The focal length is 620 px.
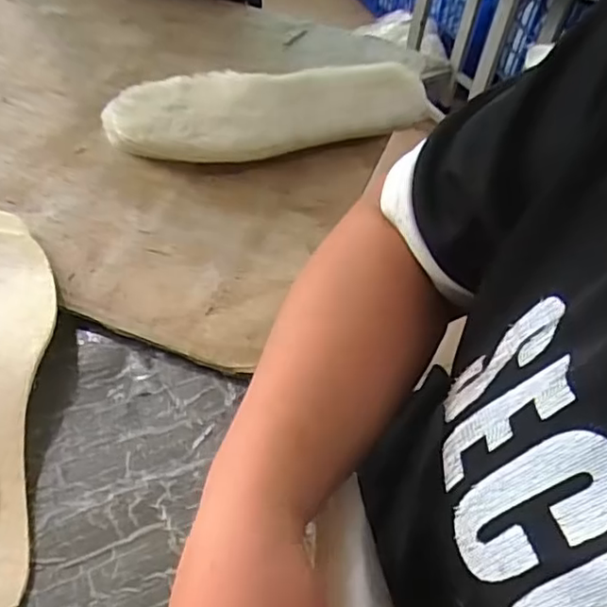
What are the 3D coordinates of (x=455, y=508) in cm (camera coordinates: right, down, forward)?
(6.0, 8.1, 24.6)

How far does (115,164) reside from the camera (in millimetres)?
549

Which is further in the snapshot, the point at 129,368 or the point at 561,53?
the point at 129,368

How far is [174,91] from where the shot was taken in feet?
1.797

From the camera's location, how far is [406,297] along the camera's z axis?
0.316 m

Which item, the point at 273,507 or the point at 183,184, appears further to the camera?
the point at 183,184

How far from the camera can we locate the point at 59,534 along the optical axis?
35.9cm

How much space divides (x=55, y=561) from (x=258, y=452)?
0.183 metres

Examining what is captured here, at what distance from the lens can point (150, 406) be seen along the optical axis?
0.415m

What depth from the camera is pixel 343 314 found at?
299 millimetres

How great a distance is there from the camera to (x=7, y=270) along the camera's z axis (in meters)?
0.439

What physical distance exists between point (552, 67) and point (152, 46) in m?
0.504

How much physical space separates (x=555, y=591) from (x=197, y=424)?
10.00 inches

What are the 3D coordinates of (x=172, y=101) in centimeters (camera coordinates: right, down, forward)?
(-11.5, -17.6, 54.1)

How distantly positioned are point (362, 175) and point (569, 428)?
38.9 centimetres

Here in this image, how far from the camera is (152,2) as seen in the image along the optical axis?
70.7 centimetres

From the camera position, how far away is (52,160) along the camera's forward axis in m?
0.542

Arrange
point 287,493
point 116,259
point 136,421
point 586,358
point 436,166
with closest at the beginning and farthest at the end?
point 586,358, point 287,493, point 436,166, point 136,421, point 116,259

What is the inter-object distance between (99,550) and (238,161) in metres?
0.335

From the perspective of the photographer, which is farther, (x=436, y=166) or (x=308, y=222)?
(x=308, y=222)

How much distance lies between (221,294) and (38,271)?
0.438 feet

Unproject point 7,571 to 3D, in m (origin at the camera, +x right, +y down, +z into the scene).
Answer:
(-0.165, 0.150, 0.337)

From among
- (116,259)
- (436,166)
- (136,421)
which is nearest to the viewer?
(436,166)
